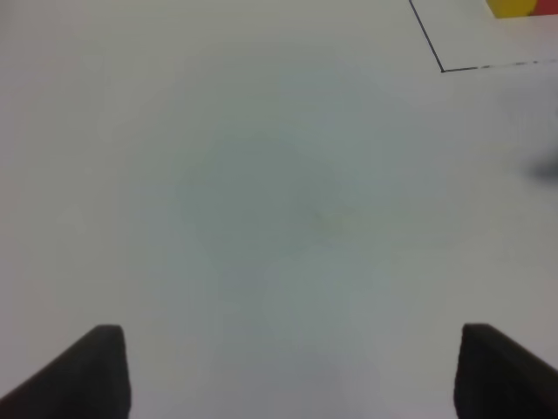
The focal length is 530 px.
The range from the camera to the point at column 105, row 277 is 0.386 m.
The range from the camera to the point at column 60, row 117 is 0.488 m.
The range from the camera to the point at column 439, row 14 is 0.581 m.
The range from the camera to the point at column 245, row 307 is 0.371 m.
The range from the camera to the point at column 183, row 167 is 0.452 m.
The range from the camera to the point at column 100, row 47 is 0.551 m.
